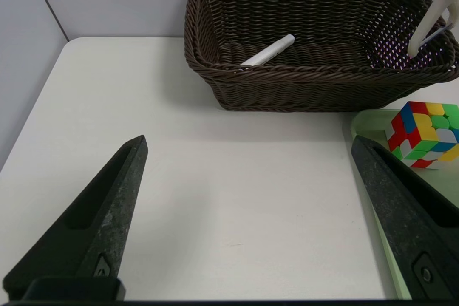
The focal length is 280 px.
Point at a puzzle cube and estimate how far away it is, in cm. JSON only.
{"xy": [428, 135], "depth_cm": 28.4}
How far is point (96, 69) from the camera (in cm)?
42.2
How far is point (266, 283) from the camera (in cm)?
26.1
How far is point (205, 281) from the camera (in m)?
0.262
